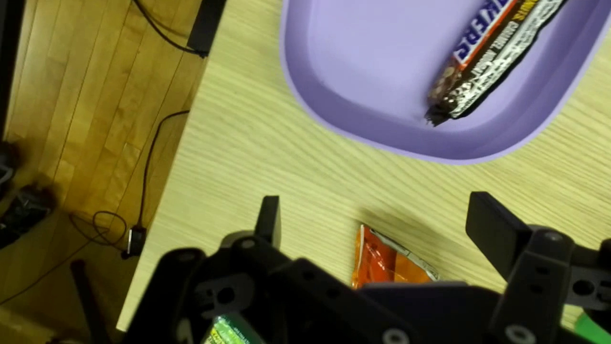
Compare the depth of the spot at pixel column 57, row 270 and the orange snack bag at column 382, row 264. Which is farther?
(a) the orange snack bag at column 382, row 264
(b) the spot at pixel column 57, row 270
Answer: b
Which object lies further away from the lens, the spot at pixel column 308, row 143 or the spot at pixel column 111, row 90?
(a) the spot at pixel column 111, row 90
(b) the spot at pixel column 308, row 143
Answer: a
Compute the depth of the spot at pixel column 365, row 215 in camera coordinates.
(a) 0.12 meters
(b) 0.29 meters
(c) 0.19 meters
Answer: b
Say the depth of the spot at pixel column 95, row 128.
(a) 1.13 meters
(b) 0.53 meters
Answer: a
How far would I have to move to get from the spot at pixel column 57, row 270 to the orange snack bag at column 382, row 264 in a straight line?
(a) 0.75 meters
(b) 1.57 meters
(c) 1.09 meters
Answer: b
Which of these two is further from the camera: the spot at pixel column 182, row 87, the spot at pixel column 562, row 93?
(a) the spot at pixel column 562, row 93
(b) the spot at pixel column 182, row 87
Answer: b
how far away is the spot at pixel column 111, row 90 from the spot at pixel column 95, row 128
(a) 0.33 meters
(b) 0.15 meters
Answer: b
